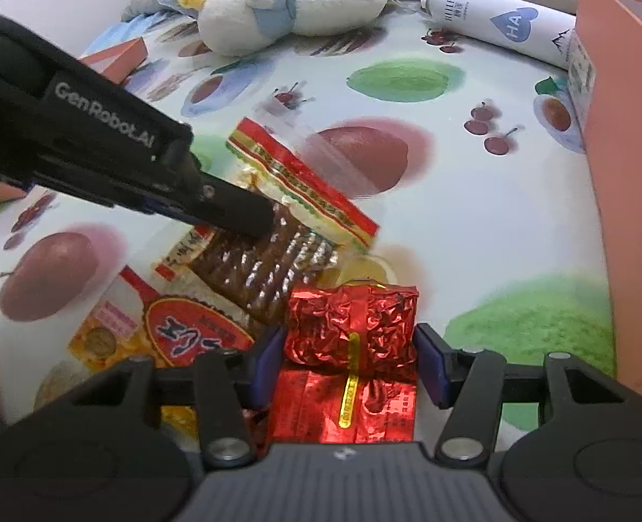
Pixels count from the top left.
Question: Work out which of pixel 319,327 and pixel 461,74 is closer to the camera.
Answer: Pixel 319,327

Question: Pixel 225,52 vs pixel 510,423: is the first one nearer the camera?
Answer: No

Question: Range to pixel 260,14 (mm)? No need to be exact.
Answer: 366 mm

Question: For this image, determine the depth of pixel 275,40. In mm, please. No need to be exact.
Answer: 439 mm

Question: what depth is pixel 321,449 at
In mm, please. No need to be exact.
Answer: 59 mm

